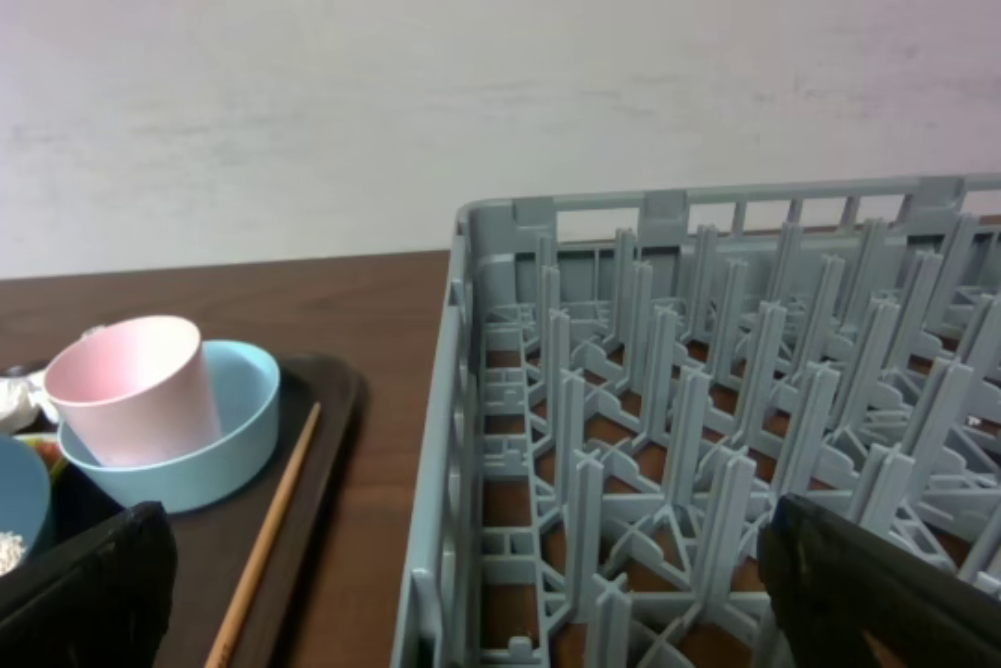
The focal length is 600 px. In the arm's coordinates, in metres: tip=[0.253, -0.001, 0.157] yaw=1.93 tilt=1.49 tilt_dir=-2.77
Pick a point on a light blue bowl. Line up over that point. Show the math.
Light blue bowl: pixel (190, 481)
Where the gripper would land: below the picture
Error right in the picture: about -0.153 m
Error up in the picture: about 0.164 m
Picture right, in the arm's axes = (cos(yaw), sin(yaw)) = (cos(1.93), sin(1.93)) = (-0.352, 0.936)
Picture up, in the arm's axes = (-sin(yaw), cos(yaw)) = (-0.936, -0.352)
Move = error right * picture right + error up * picture up = -0.153 * (-0.352, 0.936) + 0.164 * (-0.936, -0.352) = (-0.100, -0.201) m
Target = tip + move = (0.253, -0.001) + (-0.100, -0.201) = (0.153, -0.202) m
Distance to move = sqrt((-0.100)^2 + (-0.201)^2) = 0.225 m
Lined up to begin with (within 0.02 m)? 0.225 >= 0.02, so no
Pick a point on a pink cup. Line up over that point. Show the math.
Pink cup: pixel (123, 373)
Where the gripper would land: below the picture
Error right in the picture: about -0.192 m
Error up in the picture: about 0.203 m
Picture right, in the arm's axes = (cos(yaw), sin(yaw)) = (cos(1.93), sin(1.93)) = (-0.352, 0.936)
Picture up, in the arm's axes = (-sin(yaw), cos(yaw)) = (-0.936, -0.352)
Move = error right * picture right + error up * picture up = -0.192 * (-0.352, 0.936) + 0.203 * (-0.936, -0.352) = (-0.122, -0.251) m
Target = tip + move = (0.253, -0.001) + (-0.122, -0.251) = (0.131, -0.252) m
Distance to move = sqrt((-0.122)^2 + (-0.251)^2) = 0.279 m
Lined up to begin with (within 0.02 m)? 0.279 >= 0.02, so no
